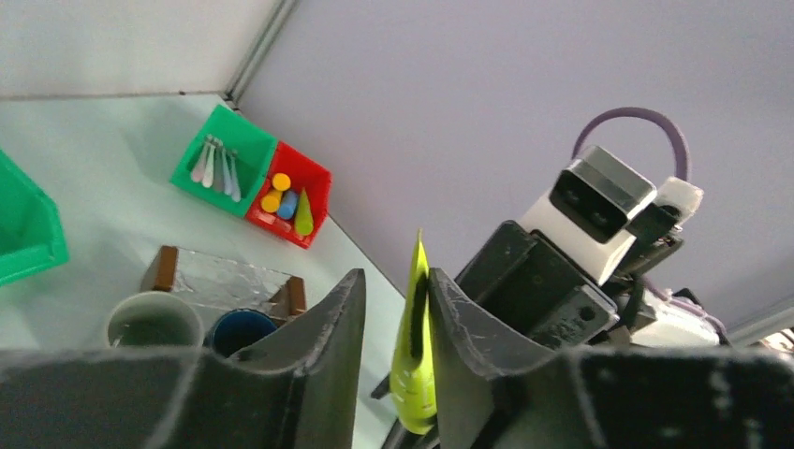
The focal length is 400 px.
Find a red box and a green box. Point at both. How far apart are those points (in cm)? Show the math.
Red box: at (310, 177), depth ≈ 78.9 cm
Green box: at (243, 139), depth ≈ 74.2 cm
Gap across the image ≈ 13.0 cm
Depth gap = 78.9 - 74.2 = 4.7 cm
Straight-line distance = √(gap across the image² + depth gap²) = √(13.0² + 4.7²) = 13.8 cm
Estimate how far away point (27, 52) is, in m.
0.529
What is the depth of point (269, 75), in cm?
89.1
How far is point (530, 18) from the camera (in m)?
0.686
